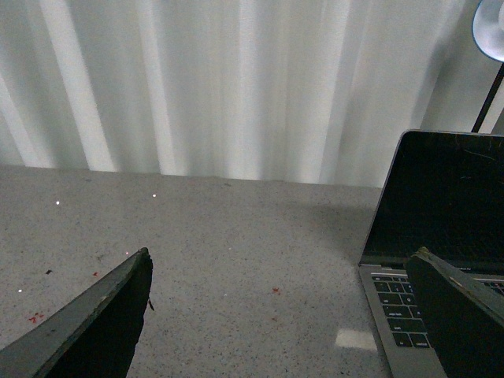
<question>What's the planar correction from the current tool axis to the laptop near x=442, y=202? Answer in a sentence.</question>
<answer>Aligning the claw with the laptop near x=442, y=202 in the gripper frame takes 21.5 cm to the right and 12.3 cm down.</answer>
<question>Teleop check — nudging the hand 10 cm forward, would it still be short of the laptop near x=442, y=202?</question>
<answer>Yes</answer>
